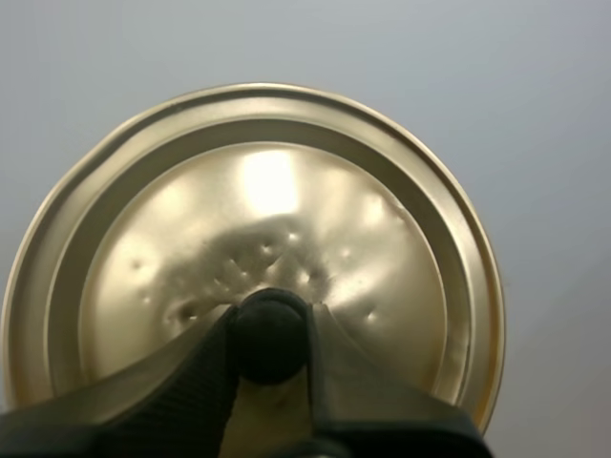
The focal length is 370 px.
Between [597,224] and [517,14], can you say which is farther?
[597,224]

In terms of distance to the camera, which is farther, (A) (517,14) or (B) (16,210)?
(A) (517,14)

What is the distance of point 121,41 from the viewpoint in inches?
10.71

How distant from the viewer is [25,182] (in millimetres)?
274

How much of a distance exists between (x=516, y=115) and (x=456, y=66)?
3.02 inches

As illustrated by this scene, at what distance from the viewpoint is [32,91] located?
26.6 cm

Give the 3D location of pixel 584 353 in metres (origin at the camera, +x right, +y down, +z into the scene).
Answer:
(0.312, 0.144, 0.421)

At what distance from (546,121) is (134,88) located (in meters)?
0.365

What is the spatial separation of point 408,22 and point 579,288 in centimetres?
33.1

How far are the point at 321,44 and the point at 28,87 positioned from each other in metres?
0.220

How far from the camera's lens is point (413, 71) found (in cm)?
31.7

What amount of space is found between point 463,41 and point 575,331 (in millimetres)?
335

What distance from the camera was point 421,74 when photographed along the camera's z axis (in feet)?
1.047

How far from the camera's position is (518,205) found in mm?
361

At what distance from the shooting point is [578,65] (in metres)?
0.349

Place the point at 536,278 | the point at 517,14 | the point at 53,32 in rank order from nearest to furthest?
1. the point at 53,32
2. the point at 517,14
3. the point at 536,278

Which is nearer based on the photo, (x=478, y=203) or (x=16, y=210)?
(x=16, y=210)

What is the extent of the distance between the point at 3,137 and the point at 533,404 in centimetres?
57.1

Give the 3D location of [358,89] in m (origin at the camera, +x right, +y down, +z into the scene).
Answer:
(0.039, -0.116, 0.310)

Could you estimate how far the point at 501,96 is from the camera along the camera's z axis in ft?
1.107

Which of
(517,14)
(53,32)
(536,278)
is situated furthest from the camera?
(536,278)

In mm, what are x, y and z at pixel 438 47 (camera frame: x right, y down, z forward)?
(109, -157, 319)

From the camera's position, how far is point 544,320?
0.399 metres
